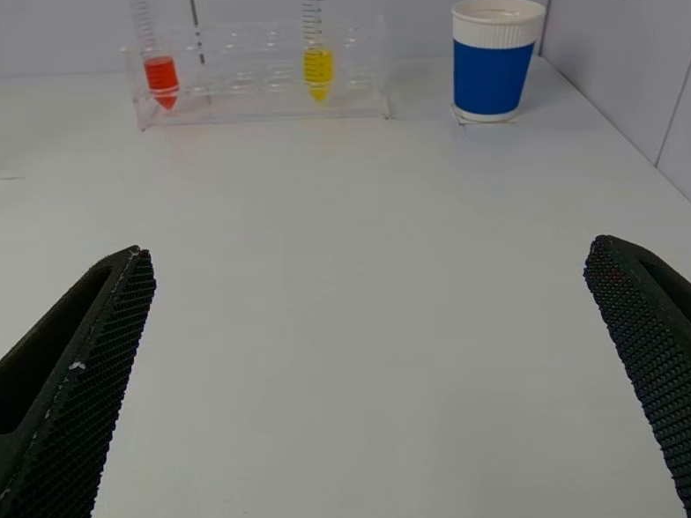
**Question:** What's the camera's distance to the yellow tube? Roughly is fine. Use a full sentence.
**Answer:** The range from the camera to the yellow tube is 52 cm.

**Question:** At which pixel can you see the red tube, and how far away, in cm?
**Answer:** (159, 72), 52 cm

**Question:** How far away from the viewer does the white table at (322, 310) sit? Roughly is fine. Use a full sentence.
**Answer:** The white table at (322, 310) sits 32 cm from the camera.

